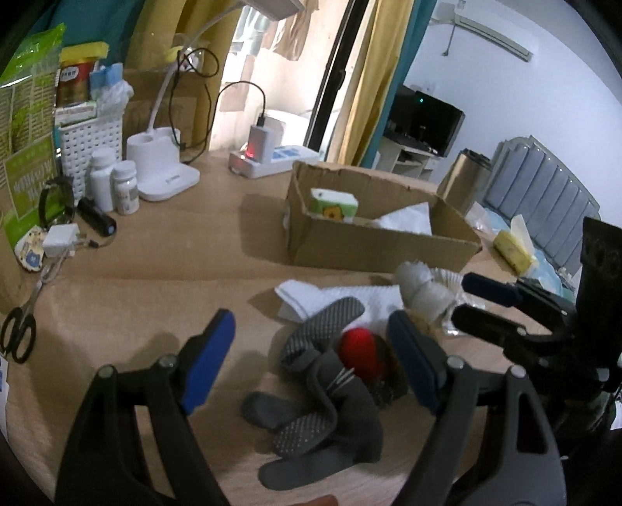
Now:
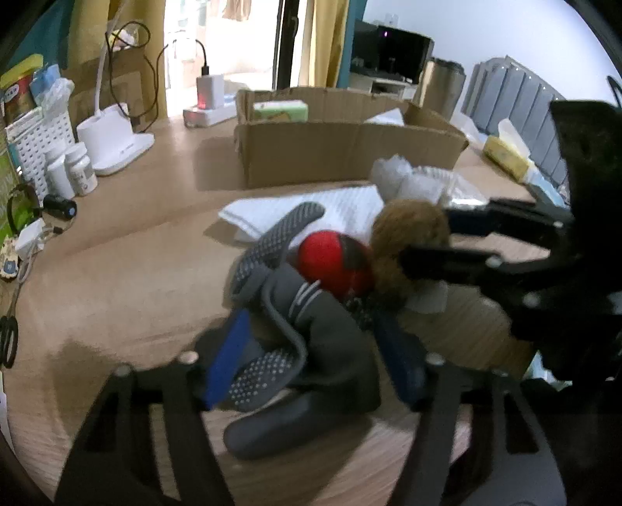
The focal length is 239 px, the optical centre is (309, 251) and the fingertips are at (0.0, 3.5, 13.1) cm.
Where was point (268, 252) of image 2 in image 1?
[318, 337]
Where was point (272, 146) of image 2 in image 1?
[324, 238]
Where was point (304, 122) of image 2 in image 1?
[356, 223]
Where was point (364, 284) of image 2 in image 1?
[386, 374]
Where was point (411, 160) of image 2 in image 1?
[431, 265]
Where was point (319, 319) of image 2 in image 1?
[351, 397]
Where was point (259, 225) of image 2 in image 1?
[309, 309]
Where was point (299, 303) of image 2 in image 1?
[337, 383]
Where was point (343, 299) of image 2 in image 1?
[370, 383]
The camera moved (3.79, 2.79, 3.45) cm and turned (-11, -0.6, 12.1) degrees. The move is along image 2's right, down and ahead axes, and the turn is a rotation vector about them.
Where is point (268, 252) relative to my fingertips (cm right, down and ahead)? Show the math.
Same point in image 1: (318, 337)
Lens distortion: small
With the camera's turn undone = (318, 337) rotated by (11, 0.6, -12.1) degrees = (332, 285)
Parallax in x = 332 − 268 = 64 px
Pixels from centre = 332 − 309 = 23 px
Depth = (focal length × move right − pixels from centre × move ahead) / parallax = (239 × 3.79 − 23 × 3.45) / 64 = (905.81 − 79.35) / 64 = 826.46 / 64 = 12.9 cm
Right of the camera = (x − centre x) × depth / focal length = (268 − 309) × 12.9 / 239 = -2.2 cm
Down from the camera = (y − centre y) × depth / focal length = (252 − 251) × 12.9 / 239 = 0.1 cm
From the fingertips = (right, down, depth) − fingertips = (-2.2, 0.1, 12.9) − (0.0, 3.5, 13.1) = (-2.2, -3.4, -0.2) cm
Between the fingers? no
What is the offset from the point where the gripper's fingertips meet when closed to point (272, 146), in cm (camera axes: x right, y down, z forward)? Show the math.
Same point in image 1: (324, 238)
Lens distortion: small
With the camera's turn undone = (324, 238) rotated by (11, 0.6, -12.1) degrees = (319, 188)
Parallax in x = 319 − 272 = 47 px
Pixels from centre = 319 − 309 = 10 px
Depth = (focal length × move right − pixels from centre × move ahead) / parallax = (239 × 3.79 − 10 × 3.45) / 47 = (905.81 − 34.5) / 47 = 871.31 / 47 = 18.5 cm
Right of the camera ≈ -3.1 cm
Down from the camera ≈ -8.8 cm
From the fingertips = (right, down, depth) − fingertips = (-3.1, -8.8, 18.5) − (0.0, 3.5, 13.1) = (-3.1, -12.3, 5.4) cm
Between the fingers? no
